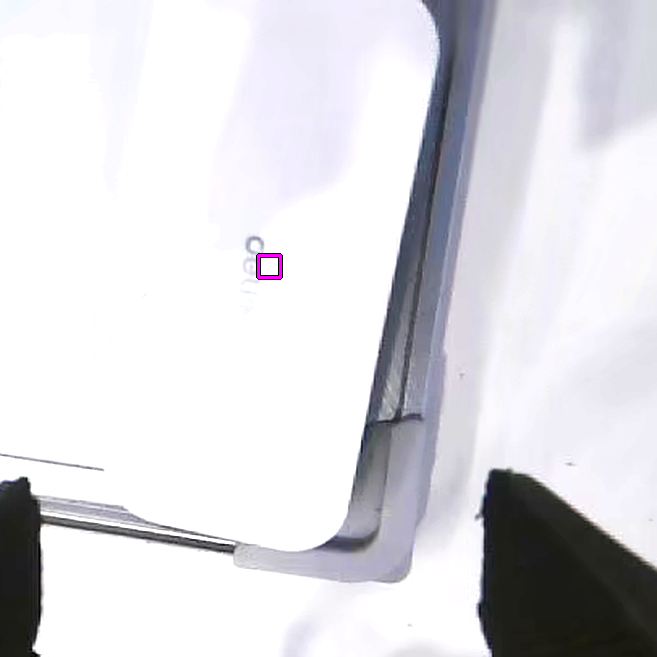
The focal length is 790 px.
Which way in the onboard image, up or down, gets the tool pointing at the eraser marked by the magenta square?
up
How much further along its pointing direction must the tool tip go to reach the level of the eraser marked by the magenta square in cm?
6.6 cm
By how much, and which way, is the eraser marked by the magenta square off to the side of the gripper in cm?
right by 0.4 cm
